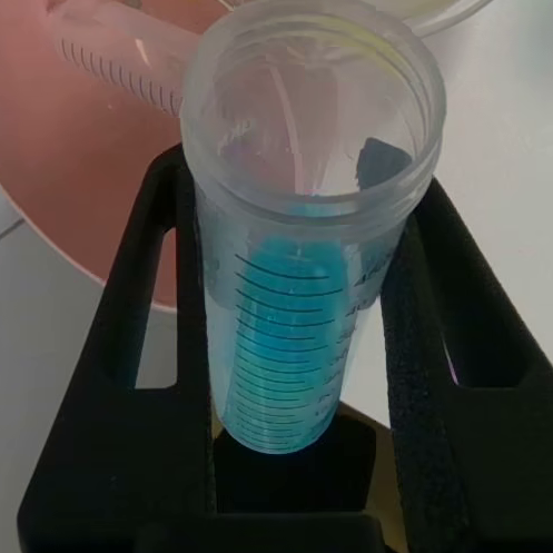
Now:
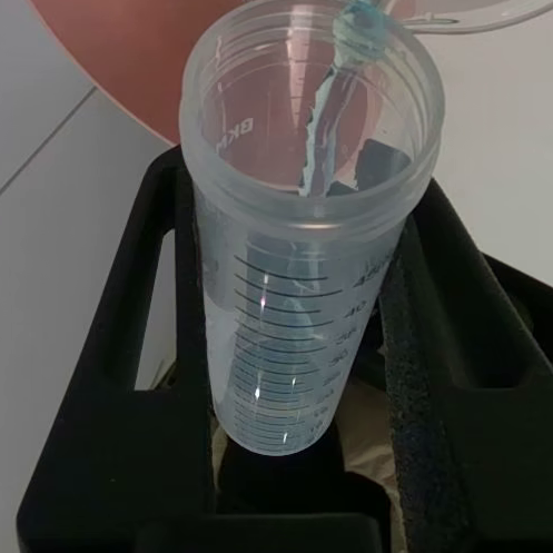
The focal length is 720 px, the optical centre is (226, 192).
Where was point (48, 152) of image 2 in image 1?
out of view
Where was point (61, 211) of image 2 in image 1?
out of view
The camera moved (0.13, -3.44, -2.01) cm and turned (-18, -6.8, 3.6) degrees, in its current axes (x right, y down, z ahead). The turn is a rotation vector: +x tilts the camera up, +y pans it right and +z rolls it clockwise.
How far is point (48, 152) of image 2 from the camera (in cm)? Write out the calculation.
In image 1: out of view, so can't triangulate
Depth by eye ≈ 43.9 cm
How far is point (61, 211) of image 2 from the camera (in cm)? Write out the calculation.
In image 1: out of view, so can't triangulate
Depth by eye ≈ 48.0 cm
